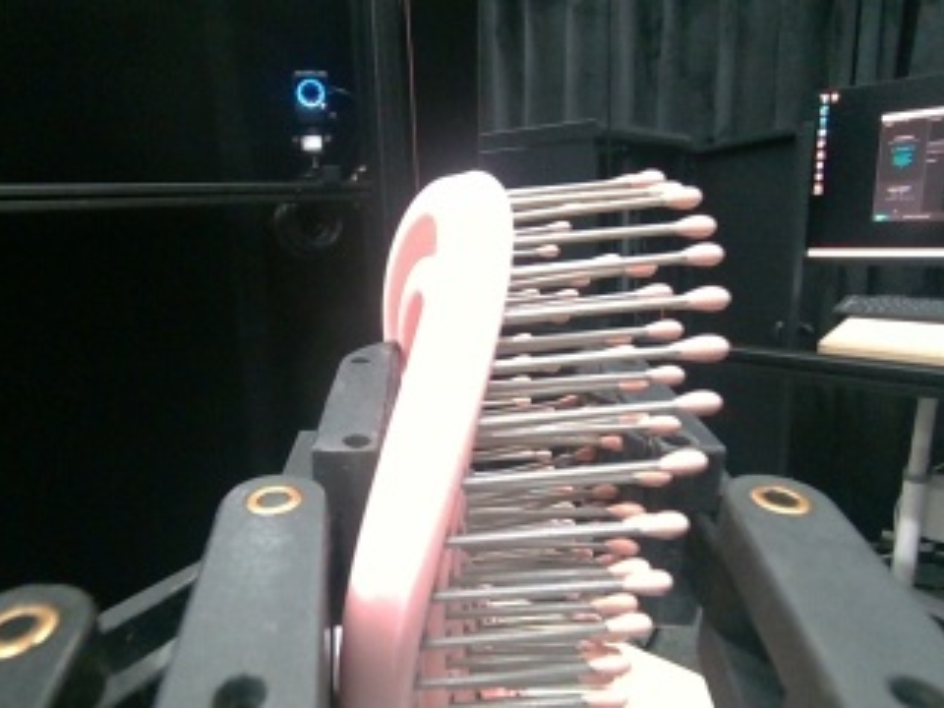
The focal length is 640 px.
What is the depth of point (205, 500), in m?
1.30
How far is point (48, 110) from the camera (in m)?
1.01
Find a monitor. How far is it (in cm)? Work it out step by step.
Position in the image: (936, 146)
Edges: (932, 78), (932, 261)
Apparent size = 261 - 78 = 183 px
Actual size ≈ 34.9 cm
Depth = focal length · actual size / apparent size = 640 · 34.9 / 183 = 122.1 cm
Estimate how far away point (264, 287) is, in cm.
132.5
